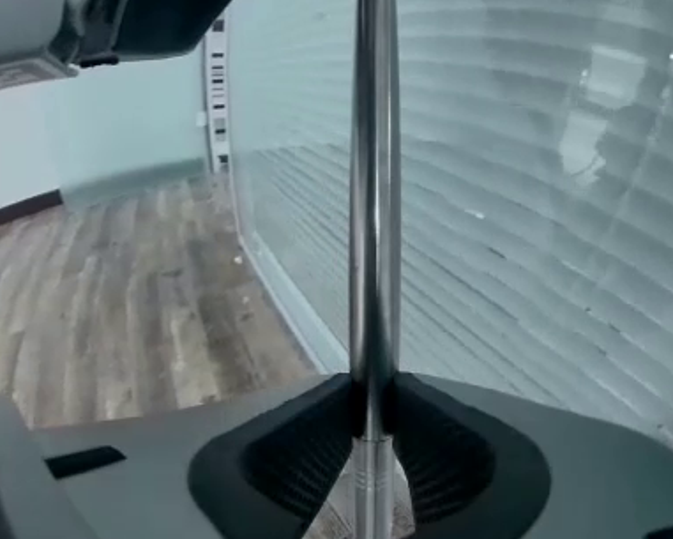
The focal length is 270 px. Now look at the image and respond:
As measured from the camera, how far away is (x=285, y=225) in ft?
1.945

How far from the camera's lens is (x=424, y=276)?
0.259 m

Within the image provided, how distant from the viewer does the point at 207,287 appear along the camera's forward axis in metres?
0.838

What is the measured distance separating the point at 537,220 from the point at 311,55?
35.1 cm

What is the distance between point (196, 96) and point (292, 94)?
144.8cm

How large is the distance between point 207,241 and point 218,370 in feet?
1.935

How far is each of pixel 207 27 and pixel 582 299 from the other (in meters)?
0.270

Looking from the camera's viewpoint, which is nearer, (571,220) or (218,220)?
(571,220)

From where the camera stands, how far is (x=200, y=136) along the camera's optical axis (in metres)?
1.511

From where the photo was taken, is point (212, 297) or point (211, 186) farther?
point (211, 186)

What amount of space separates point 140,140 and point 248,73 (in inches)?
52.48

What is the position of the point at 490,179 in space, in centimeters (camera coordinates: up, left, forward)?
(6.4, -10.9, 16.4)

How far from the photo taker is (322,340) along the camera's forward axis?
24.96 inches

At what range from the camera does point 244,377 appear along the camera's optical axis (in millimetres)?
612

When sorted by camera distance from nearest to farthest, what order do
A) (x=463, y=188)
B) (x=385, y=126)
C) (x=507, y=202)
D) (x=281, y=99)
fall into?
(x=385, y=126), (x=507, y=202), (x=463, y=188), (x=281, y=99)

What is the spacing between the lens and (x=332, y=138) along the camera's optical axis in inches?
12.95

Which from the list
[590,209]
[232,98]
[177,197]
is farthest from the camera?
[177,197]

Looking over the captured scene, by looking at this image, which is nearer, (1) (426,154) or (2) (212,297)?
(1) (426,154)

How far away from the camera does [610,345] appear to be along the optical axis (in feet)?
0.393

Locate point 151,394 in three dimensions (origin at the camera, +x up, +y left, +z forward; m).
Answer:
(-0.294, 0.434, 0.549)

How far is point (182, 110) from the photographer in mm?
1365

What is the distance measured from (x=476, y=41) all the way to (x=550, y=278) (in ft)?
0.577

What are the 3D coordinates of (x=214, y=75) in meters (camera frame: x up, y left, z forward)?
(1.153, 0.785, 1.345)
